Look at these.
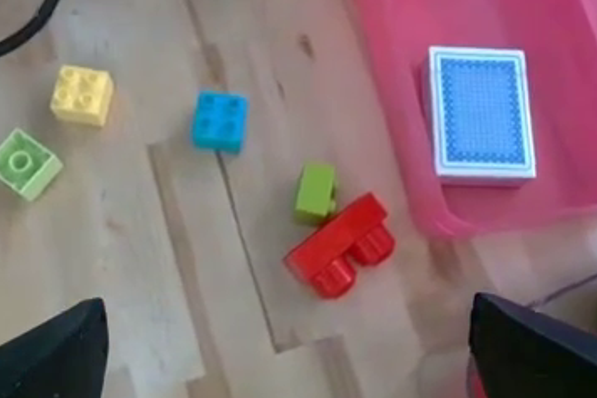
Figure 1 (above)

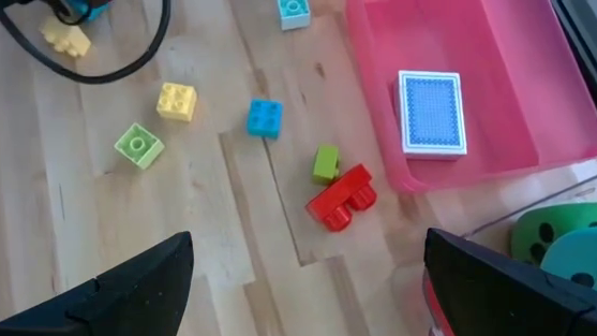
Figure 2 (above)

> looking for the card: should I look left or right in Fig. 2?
Right.
